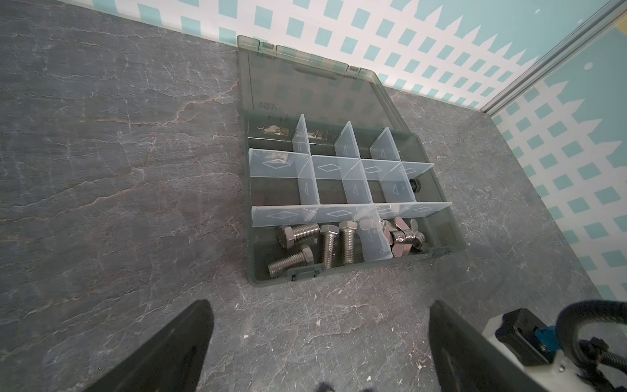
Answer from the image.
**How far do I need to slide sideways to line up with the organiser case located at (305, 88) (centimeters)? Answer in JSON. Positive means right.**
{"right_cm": -1.7}

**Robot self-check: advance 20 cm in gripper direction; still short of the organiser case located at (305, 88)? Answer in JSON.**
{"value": true}

